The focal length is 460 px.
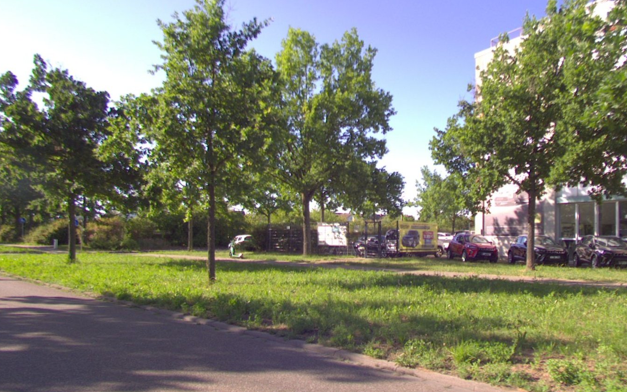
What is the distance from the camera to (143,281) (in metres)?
15.4

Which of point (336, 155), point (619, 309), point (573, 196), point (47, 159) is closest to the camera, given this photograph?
point (619, 309)

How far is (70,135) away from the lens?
67.9ft

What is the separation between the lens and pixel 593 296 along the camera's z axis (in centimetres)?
990

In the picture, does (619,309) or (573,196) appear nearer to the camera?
(619,309)

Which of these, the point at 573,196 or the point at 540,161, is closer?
the point at 540,161

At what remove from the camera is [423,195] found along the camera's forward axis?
5168cm

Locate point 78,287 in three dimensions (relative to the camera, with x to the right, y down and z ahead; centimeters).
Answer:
(-684, 262, 1406)

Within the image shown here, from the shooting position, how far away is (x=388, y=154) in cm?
2729

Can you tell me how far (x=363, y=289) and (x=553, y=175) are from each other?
8.81 m

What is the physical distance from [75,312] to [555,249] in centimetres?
2021

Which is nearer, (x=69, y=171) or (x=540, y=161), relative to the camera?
(x=540, y=161)

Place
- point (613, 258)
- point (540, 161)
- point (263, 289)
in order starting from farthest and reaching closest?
point (613, 258), point (540, 161), point (263, 289)

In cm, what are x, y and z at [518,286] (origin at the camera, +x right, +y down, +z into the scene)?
(552, 236, 1198)

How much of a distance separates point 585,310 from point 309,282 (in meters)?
8.30

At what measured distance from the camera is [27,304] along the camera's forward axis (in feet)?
37.1

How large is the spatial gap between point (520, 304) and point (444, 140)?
43.0ft

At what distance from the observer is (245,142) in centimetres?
1289

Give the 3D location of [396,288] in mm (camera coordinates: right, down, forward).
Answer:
(2231, 2411, 12181)

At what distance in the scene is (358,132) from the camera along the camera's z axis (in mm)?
28147

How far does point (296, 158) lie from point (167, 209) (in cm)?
1113

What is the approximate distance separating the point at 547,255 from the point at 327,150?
11488 mm

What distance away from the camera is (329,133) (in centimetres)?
2364
